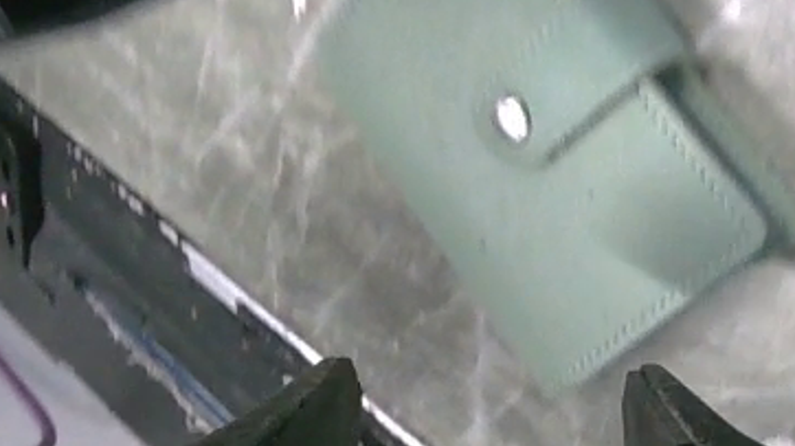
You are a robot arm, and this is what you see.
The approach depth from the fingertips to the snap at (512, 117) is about 6.0 cm.
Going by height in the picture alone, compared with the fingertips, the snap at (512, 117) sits higher.
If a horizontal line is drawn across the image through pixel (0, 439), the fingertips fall above it.
